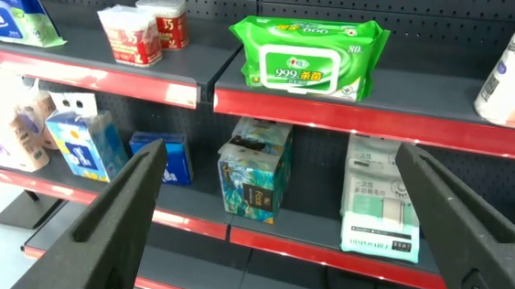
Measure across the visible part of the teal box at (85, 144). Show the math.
Actual span ≈ 15.4 cm
Opposite edges: (64, 156), (115, 128)
Span in pixels = √((115 − 64)² + (156 − 128)²) = 58 px
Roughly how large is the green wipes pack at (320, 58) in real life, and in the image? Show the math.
Actual span ≈ 18.6 cm
Opposite edges: (246, 56), (376, 61)
Span in pixels = √((376 − 246)² + (61 − 56)²) = 130 px
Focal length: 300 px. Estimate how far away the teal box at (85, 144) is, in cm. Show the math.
Distance from the camera = focal length × actual span ÷ span in pixels = 300 × 15.4 ÷ 58 = 79.7 cm
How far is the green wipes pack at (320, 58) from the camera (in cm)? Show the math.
Distance from the camera = focal length × actual span ÷ span in pixels = 300 × 18.6 ÷ 130 = 42.9 cm
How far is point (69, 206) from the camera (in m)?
1.25
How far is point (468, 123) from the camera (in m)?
0.43
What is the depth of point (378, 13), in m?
0.63
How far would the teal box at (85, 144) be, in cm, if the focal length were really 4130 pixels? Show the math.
Distance from the camera = focal length × actual span ÷ span in pixels = 4130 × 15.4 ÷ 58 = 1096.6 cm
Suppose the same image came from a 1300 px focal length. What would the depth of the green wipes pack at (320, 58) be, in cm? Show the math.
Distance from the camera = focal length × actual span ÷ span in pixels = 1300 × 18.6 ÷ 130 = 186.0 cm
